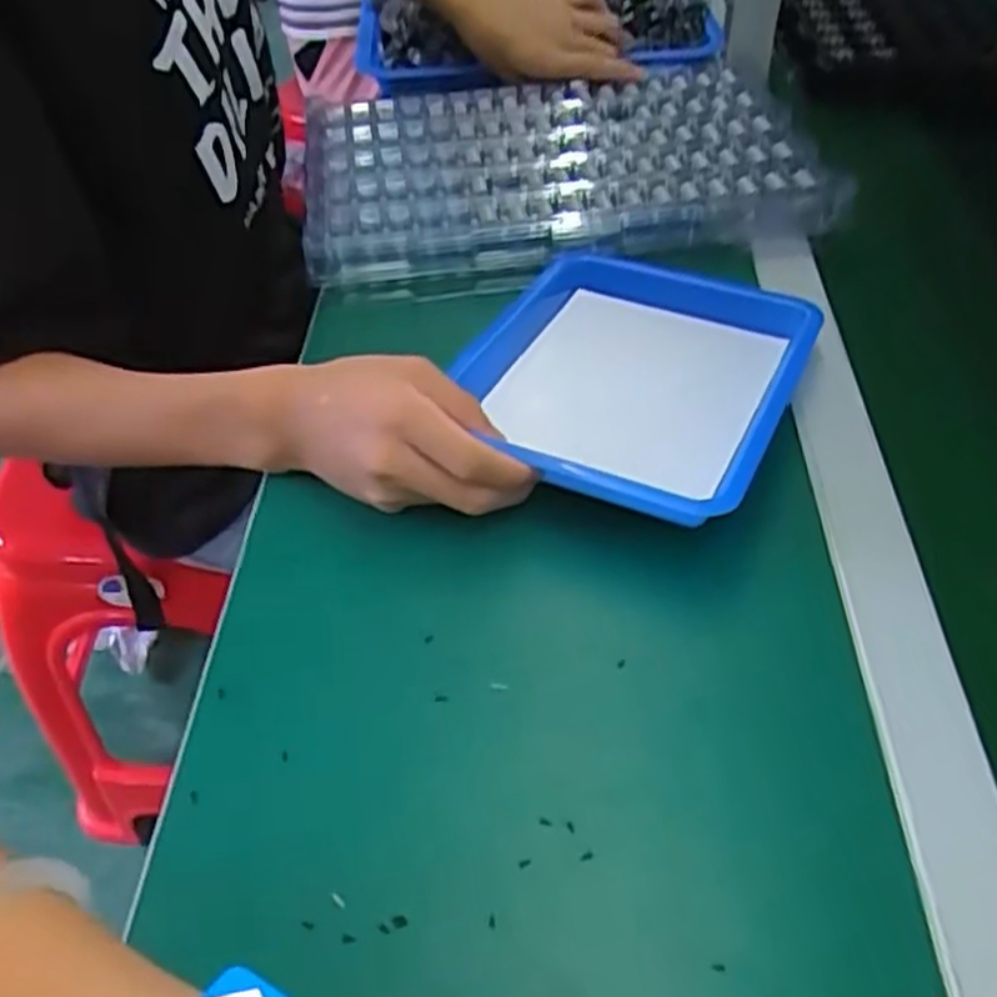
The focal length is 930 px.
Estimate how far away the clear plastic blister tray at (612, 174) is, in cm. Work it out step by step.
Opposite edges: (304, 239), (851, 177)
Real span ≈ 41.4 cm
Apparent span = √((851 - 304)² + (239 - 177)²) = 551 px
Depth = focal length · real span / apparent span = 930 · 41.4 / 551 = 69.9 cm
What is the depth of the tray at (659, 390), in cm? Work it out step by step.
Opposite edges: (454, 359), (764, 457)
Real span ≈ 18.6 cm
Apparent span = √((764 - 454)² + (457 - 359)²) = 325 px
Depth = focal length · real span / apparent span = 930 · 18.6 / 325 = 53.2 cm
